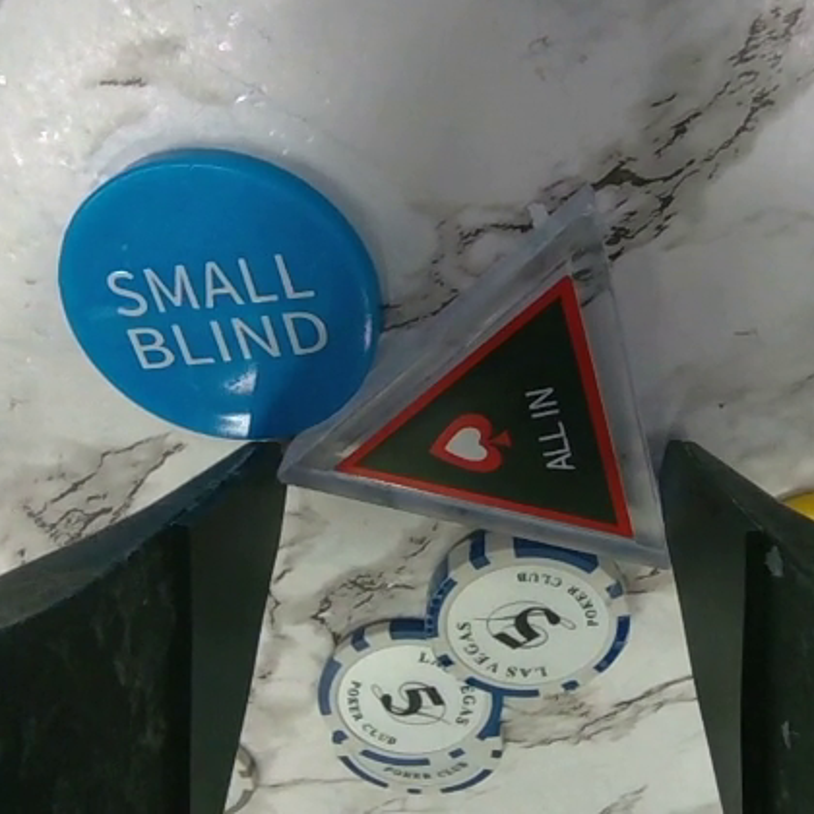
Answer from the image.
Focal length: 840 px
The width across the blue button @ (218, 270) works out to 49 mm.
